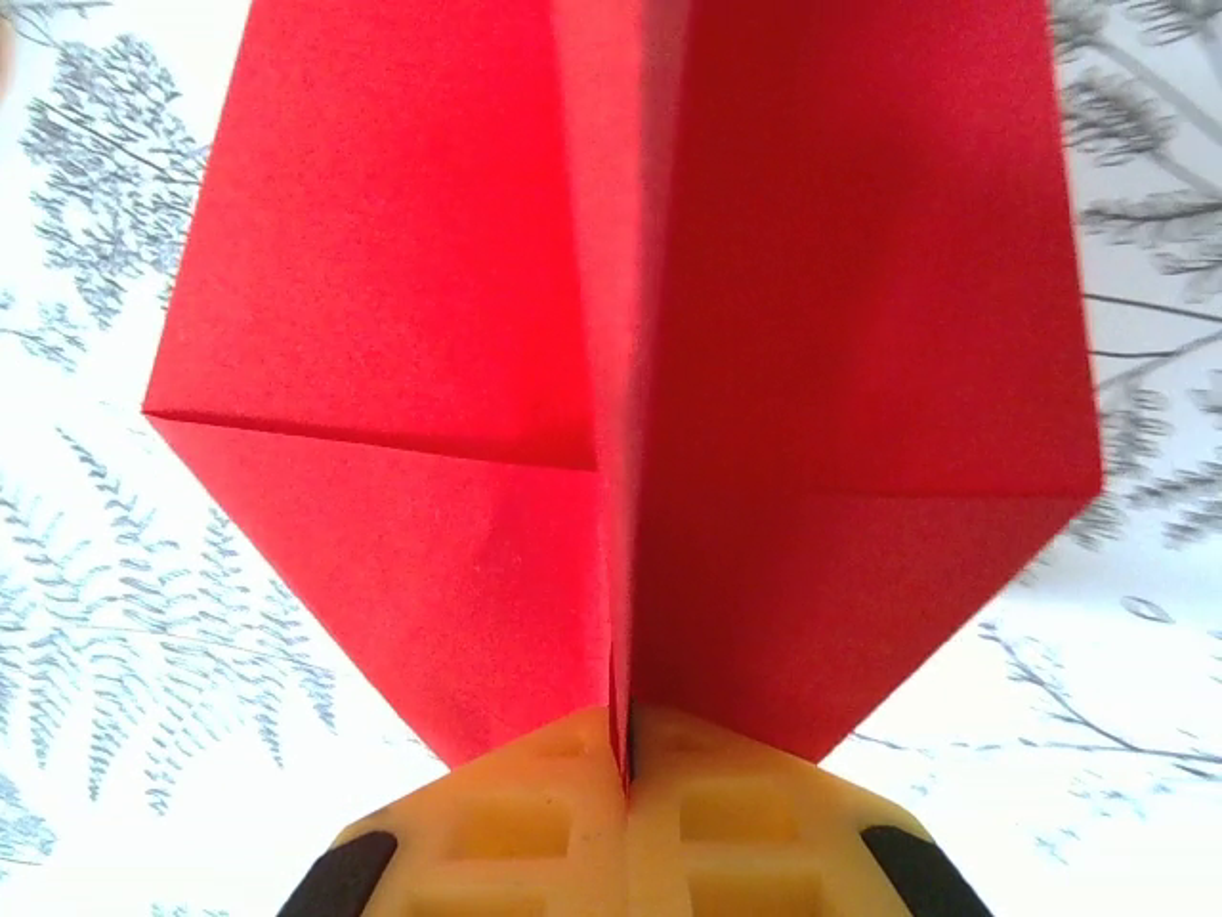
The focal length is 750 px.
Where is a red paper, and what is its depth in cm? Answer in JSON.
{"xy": [600, 400], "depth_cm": 10.8}
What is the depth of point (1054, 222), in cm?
10.4
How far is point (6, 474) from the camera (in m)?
0.18
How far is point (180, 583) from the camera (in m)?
0.17
